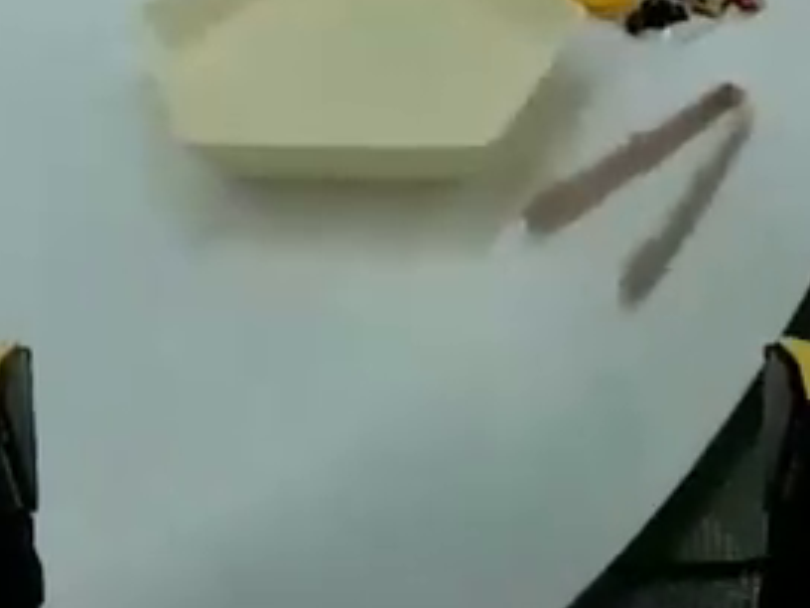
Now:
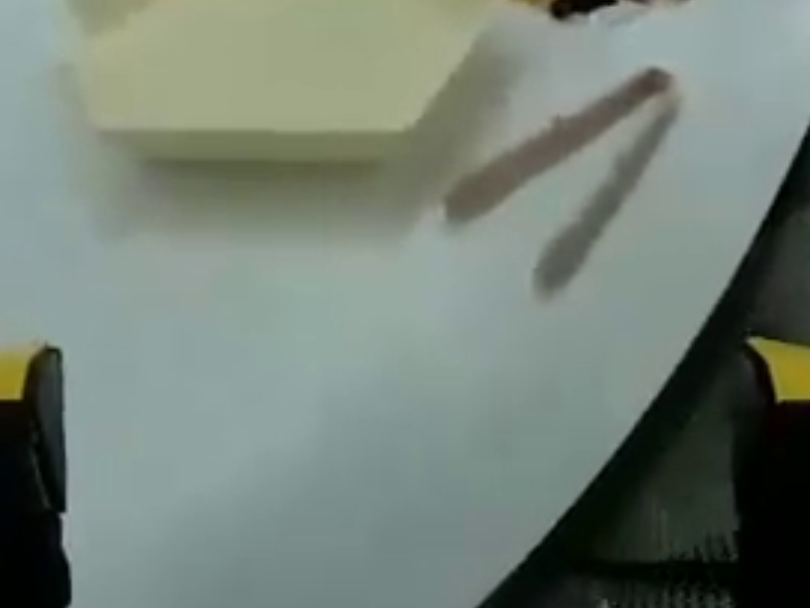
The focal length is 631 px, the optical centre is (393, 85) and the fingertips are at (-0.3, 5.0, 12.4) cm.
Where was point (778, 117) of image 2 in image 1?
out of view
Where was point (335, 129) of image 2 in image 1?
[419, 143]
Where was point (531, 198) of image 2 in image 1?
[609, 213]
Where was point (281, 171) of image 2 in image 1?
[362, 185]
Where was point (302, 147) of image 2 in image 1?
[385, 161]
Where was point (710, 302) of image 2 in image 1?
[784, 317]
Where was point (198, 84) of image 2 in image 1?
[278, 100]
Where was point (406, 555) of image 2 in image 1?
[481, 569]
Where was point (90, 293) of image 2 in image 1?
[166, 304]
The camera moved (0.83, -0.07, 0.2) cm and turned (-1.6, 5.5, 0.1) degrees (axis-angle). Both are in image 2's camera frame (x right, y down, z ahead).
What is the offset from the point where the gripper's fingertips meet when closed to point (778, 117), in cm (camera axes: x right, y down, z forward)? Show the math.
In image 1: out of view, so can't triangulate
Depth ≈ 29.1 cm
Right of the camera ≈ 20.5 cm
Down from the camera ≈ 1.7 cm
Offset = (right, down, depth) − fingertips = (20.5, 1.7, 29.1) − (-0.3, 5.0, 12.4) = (20.8, -3.3, 16.7) cm
Is that point where the fingertips would close? no
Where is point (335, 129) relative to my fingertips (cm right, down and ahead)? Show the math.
In image 1: (419, 143)
Lens distortion: small
Corrected for the turn = (419, 143) rotated by (1.6, -5.5, -0.1) degrees = (358, 125)
Shift in x = 358 − 335 = 23 px
Pixels from centre = 358 − 393 = -35 px
Depth = (focal length × move right − pixels from centre × move ahead) ÷ shift = (631 × 0.83 − (-35) × 0.2) ÷ 23 = (523.73 − (-7)) ÷ 23 = 530.73 ÷ 23 = 23.1 cm
Right of the camera = (x − centre x) × depth ÷ focal length = (335 − 393) × 23.1 ÷ 631 = -2.1 cm
Down from the camera = (y − centre y) × depth ÷ focal length = (129 − 85) × 23.1 ÷ 631 = 1.6 cm
Offset = (right, down, depth) − fingertips = (-2.1, 1.6, 23.1) − (-0.3, 5.0, 12.4) = (-1.8, -3.4, 10.7) cm
Is that point where the fingertips would close? no
